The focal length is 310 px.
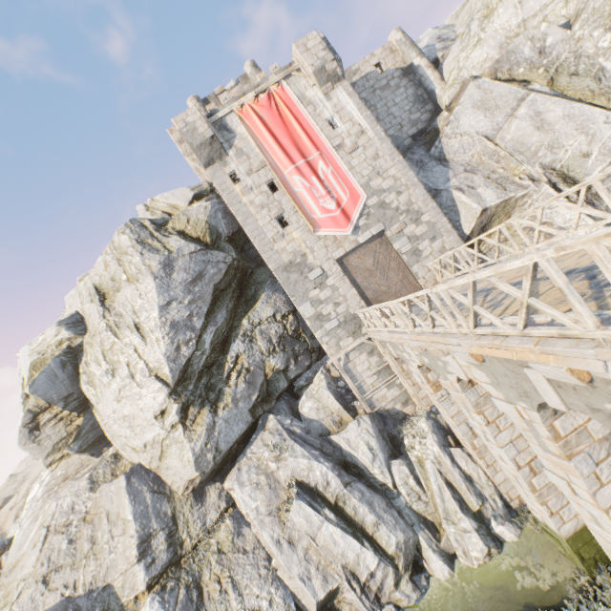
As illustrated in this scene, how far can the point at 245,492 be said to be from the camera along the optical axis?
1377 centimetres

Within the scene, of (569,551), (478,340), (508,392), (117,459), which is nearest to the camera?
(478,340)

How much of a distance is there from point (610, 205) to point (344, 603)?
50.2ft

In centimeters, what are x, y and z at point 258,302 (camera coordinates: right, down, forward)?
(-265, -19, 1716)

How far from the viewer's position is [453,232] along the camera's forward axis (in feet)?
51.9

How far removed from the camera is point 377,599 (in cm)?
1123

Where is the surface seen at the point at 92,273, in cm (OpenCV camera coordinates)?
(-1337, -200, 1914)

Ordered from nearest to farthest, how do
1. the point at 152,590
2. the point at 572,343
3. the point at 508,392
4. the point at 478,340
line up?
1. the point at 572,343
2. the point at 478,340
3. the point at 508,392
4. the point at 152,590

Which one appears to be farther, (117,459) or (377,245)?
(117,459)

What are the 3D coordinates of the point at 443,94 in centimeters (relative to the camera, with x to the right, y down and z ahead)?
(854, -1304, 1892)

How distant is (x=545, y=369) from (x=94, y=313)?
2042cm

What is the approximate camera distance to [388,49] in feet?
65.0

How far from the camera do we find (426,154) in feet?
61.1

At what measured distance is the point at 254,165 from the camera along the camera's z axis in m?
16.0

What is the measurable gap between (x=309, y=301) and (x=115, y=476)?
1428cm

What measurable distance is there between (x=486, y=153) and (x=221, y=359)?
17.9 metres

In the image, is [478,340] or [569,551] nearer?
[478,340]

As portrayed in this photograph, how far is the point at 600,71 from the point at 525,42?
14.0 ft

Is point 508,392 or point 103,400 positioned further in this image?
point 103,400

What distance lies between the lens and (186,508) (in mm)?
14578

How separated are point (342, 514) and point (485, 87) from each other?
22422 millimetres

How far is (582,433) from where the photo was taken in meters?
5.82

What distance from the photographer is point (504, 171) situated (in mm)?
15805
